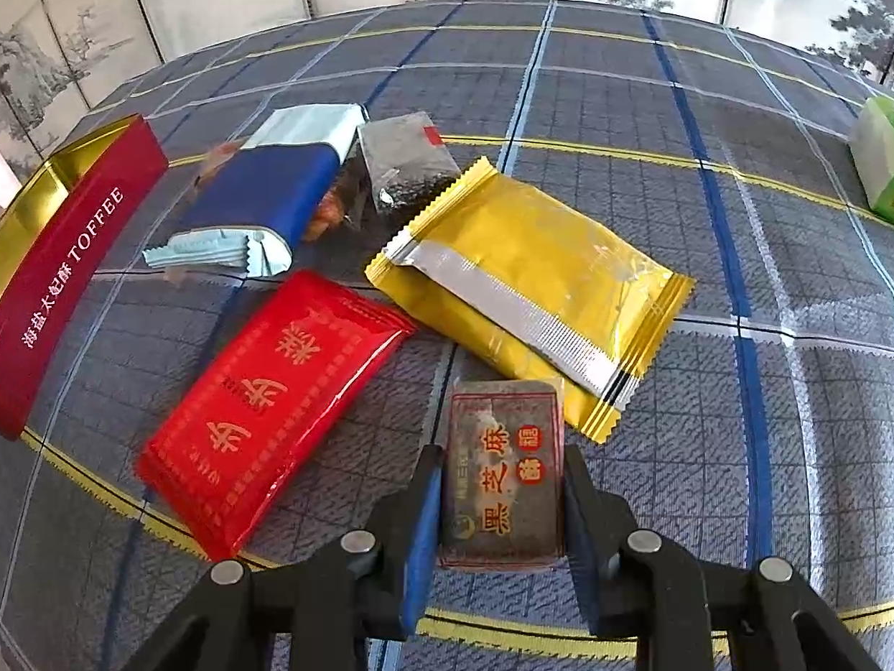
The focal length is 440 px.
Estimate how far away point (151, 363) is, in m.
0.148
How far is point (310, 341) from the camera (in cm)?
13.8
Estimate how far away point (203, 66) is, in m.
0.383
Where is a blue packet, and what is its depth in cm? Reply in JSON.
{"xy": [263, 197], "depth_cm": 14.1}
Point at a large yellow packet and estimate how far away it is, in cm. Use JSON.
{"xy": [529, 290], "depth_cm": 14.0}
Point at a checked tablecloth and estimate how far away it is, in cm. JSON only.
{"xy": [831, 419], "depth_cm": 12.5}
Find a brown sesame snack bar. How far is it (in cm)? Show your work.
Pixel: (504, 470)
Opposite edges: (447, 473), (562, 477)
Apparent size = √((562 − 447)² + (477 − 473)²) = 115 px
Real size ≈ 2.8 cm
Distance from the camera = focal length × real size / apparent size = 440 × 2.8 / 115 = 10.7 cm
